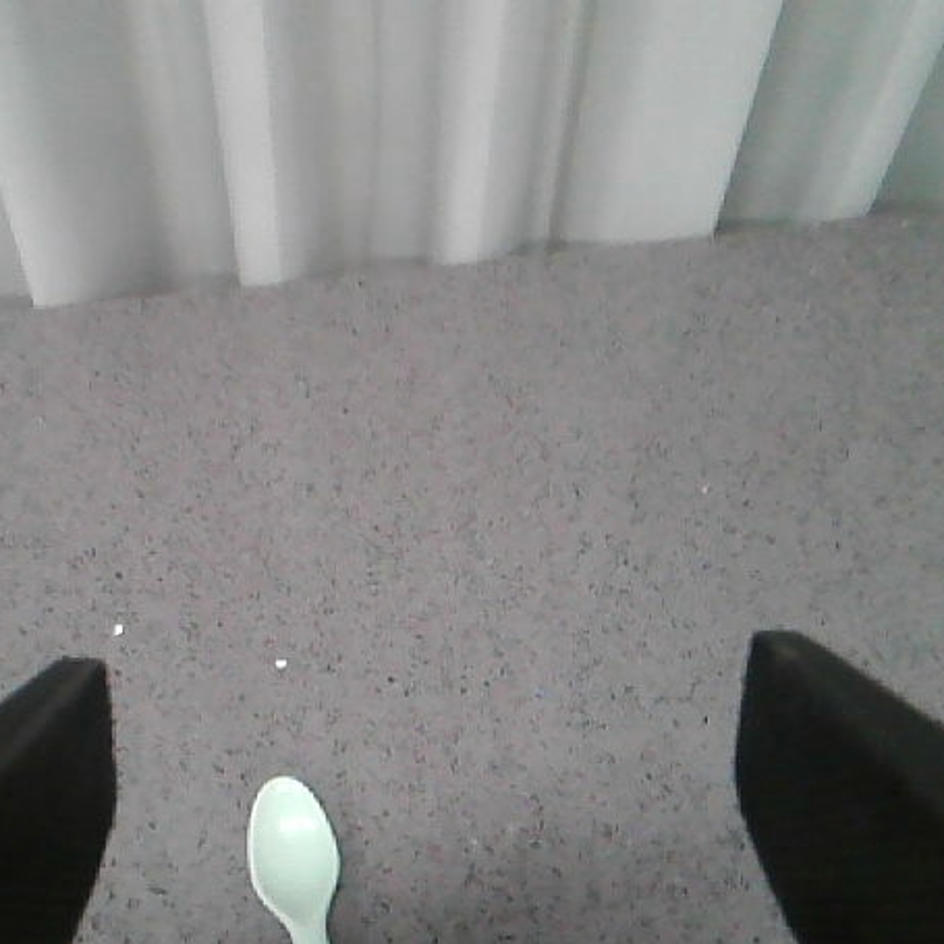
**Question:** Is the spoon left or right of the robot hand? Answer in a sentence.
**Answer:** I'm going with left.

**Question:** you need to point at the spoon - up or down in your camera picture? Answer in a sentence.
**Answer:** Camera frame says down.

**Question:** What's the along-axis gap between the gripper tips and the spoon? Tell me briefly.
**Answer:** Estimated 21.3 centimetres.

